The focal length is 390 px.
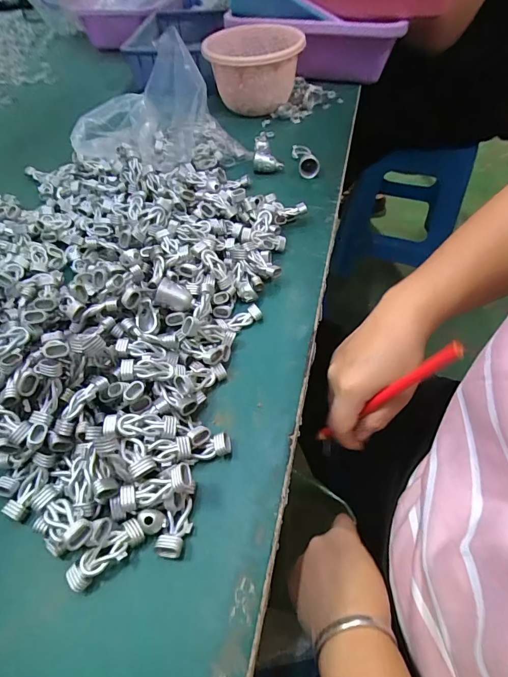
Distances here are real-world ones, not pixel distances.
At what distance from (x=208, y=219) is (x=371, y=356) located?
0.681ft

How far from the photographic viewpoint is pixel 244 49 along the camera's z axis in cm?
64.0

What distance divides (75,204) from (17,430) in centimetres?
30.5

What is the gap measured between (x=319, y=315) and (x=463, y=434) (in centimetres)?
15.1

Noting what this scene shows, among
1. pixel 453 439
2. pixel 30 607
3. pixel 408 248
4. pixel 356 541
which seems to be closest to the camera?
pixel 30 607

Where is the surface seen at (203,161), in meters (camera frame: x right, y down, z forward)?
(-0.066, -0.233, 0.511)

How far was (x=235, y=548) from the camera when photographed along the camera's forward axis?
0.235 metres

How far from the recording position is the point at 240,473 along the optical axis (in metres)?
0.262

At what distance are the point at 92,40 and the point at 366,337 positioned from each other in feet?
3.368

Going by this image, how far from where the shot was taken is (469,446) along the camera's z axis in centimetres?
24.3

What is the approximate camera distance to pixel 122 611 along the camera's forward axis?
0.710 ft

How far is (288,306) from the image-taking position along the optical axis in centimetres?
36.0

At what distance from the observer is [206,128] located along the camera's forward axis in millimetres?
517

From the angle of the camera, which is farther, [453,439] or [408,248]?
[408,248]

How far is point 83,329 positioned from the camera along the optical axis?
12.38 inches

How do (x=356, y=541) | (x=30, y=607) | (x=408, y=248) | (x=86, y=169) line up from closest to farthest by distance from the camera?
1. (x=30, y=607)
2. (x=356, y=541)
3. (x=86, y=169)
4. (x=408, y=248)

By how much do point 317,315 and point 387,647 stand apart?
0.243m

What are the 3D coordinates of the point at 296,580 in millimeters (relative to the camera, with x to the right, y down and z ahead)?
(36, 205, 331)

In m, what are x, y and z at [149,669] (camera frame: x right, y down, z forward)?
(-0.054, 0.171, 0.201)

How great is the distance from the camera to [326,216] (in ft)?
1.448

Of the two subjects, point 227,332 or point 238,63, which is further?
point 238,63

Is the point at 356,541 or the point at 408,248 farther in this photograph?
the point at 408,248

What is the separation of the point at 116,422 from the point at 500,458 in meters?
0.229
